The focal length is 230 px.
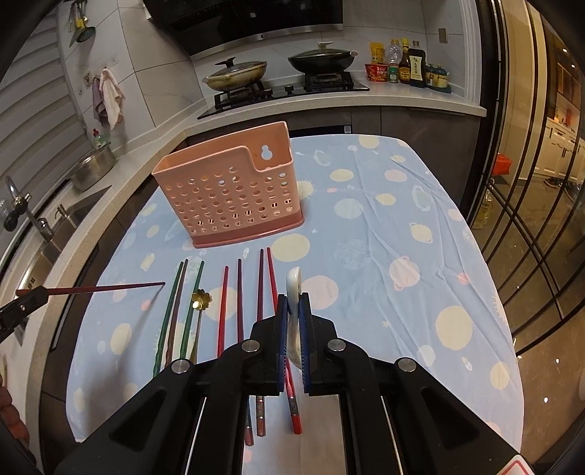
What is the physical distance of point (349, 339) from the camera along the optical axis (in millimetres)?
218

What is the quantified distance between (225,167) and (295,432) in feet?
0.973

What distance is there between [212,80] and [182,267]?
3.128 feet

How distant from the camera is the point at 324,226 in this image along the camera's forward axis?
335 mm

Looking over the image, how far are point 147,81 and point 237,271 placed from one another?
1.015 meters

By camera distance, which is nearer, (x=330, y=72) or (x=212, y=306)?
(x=212, y=306)

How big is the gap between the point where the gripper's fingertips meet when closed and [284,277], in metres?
0.156

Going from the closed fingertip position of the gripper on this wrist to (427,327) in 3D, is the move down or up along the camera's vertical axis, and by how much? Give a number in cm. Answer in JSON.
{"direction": "down", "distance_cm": 5.4}

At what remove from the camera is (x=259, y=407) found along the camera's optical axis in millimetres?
180

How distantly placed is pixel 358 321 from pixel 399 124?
84.3 cm

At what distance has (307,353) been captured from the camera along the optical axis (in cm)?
7.0

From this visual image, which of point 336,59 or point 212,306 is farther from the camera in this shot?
point 336,59

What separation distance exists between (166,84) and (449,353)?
4.471 ft

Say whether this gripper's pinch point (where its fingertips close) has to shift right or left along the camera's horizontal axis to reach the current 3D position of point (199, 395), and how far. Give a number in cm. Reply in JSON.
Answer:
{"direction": "left", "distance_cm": 3.2}

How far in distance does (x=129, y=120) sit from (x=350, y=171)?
1010 millimetres

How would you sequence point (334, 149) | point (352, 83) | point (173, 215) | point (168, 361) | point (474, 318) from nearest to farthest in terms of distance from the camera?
point (474, 318) → point (168, 361) → point (173, 215) → point (334, 149) → point (352, 83)

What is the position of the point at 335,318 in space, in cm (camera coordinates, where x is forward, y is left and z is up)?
(23.7, -4.5, -8.0)

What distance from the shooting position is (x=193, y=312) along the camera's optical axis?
26.9 centimetres

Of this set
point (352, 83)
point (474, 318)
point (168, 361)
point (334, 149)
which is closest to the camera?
point (474, 318)

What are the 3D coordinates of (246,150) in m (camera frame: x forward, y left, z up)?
(0.240, 0.054, 0.109)

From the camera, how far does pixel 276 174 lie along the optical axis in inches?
10.88

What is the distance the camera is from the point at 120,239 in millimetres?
501

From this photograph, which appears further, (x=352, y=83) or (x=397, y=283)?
(x=352, y=83)

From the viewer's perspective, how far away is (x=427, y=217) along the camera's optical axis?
0.312 meters

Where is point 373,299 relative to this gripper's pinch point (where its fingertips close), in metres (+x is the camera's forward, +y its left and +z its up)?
(0.115, -0.089, -0.025)

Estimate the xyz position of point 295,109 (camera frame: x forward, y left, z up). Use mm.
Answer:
(735, -7, 505)

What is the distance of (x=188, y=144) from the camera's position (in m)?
0.838
